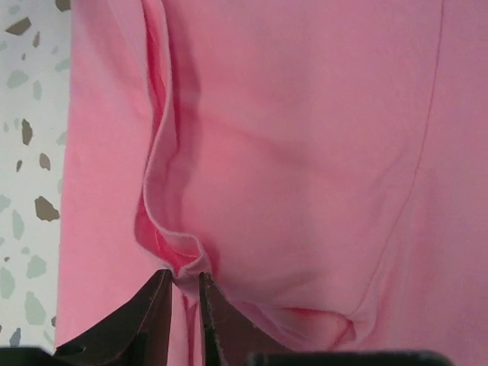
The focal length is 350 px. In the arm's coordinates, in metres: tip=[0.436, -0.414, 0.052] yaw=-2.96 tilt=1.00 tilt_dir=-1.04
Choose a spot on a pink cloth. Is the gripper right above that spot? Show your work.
Pink cloth: pixel (285, 147)
Spot straight below the gripper: (218, 273)
Error right in the image ≈ 0.035 m
Error up in the image ≈ 0.060 m
Image right, in the arm's axes = (cos(yaw), sin(yaw)) = (cos(-2.96), sin(-2.96)) = (-0.984, -0.181)
Image up, in the arm's axes = (-sin(yaw), cos(yaw)) = (0.181, -0.984)
Move = error right · image right + error up · image up = 0.035 · (-0.984, -0.181) + 0.060 · (0.181, -0.984) = (-0.024, -0.065) m
New position = tip + move = (0.436, -0.414) + (-0.024, -0.065) = (0.412, -0.479) m
Distance to move = √((-0.024)² + (-0.065)²) = 0.069 m
Lined up (within 0.02 m)? 0.069 ≥ 0.02, so no
